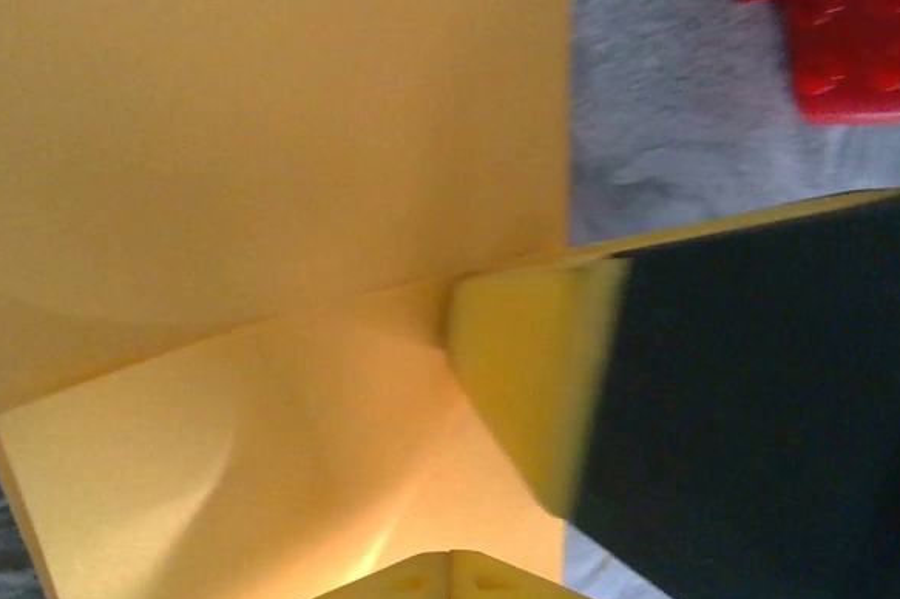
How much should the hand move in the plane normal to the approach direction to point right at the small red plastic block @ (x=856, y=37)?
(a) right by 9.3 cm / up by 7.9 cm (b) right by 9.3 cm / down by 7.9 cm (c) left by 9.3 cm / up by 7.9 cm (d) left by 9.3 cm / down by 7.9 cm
(a) right by 9.3 cm / up by 7.9 cm
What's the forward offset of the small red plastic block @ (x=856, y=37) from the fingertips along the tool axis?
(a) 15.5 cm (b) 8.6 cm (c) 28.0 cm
(b) 8.6 cm
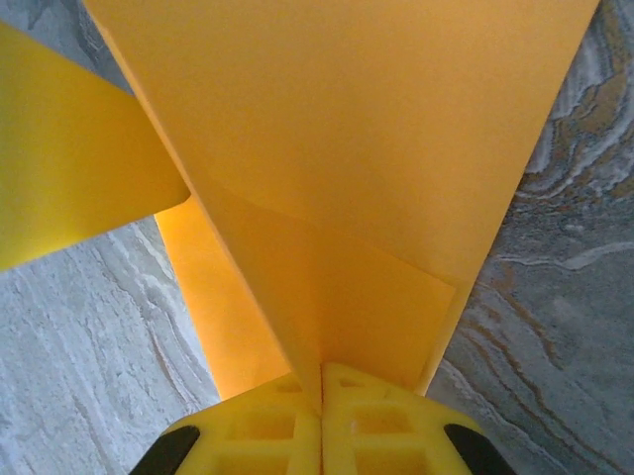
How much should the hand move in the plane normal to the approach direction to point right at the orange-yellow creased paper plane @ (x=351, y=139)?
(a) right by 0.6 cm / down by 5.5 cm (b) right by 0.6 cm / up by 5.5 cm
(b) right by 0.6 cm / up by 5.5 cm
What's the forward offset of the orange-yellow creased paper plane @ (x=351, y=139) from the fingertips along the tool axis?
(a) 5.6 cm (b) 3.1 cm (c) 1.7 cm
(c) 1.7 cm
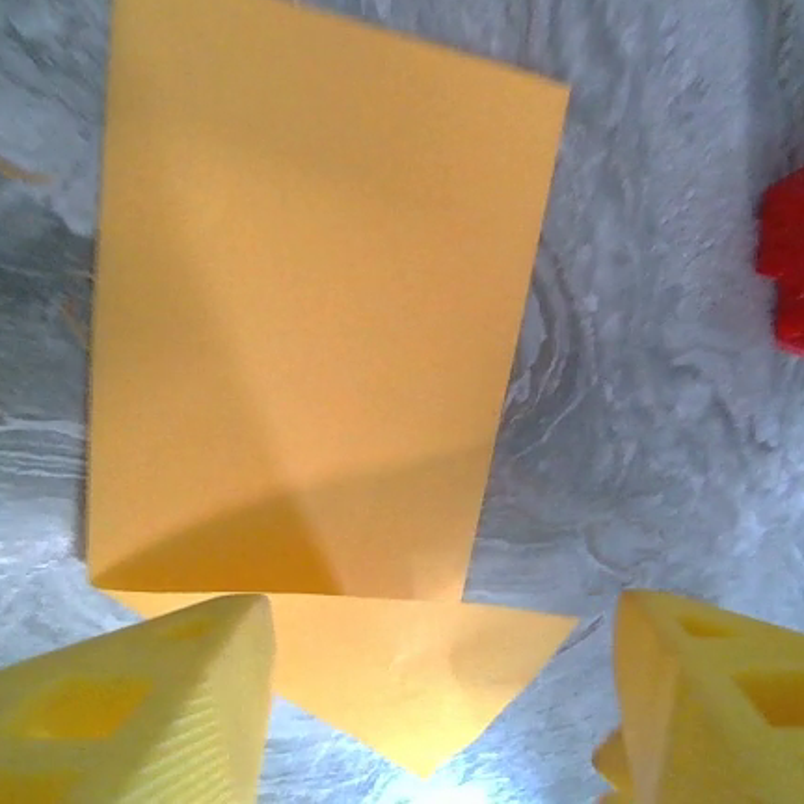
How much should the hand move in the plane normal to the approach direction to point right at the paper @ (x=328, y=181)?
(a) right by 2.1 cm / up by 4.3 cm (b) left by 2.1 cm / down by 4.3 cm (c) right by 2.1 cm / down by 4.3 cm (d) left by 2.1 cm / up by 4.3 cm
(d) left by 2.1 cm / up by 4.3 cm
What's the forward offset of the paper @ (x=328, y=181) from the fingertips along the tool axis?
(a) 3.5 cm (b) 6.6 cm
(b) 6.6 cm
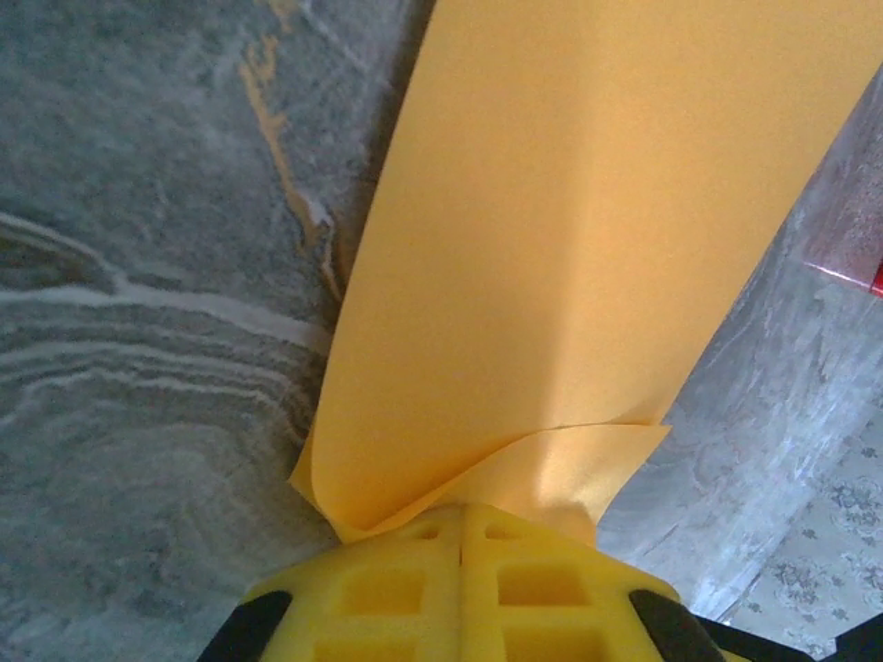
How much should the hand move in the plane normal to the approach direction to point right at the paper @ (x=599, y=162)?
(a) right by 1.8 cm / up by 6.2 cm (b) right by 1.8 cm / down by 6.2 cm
(a) right by 1.8 cm / up by 6.2 cm
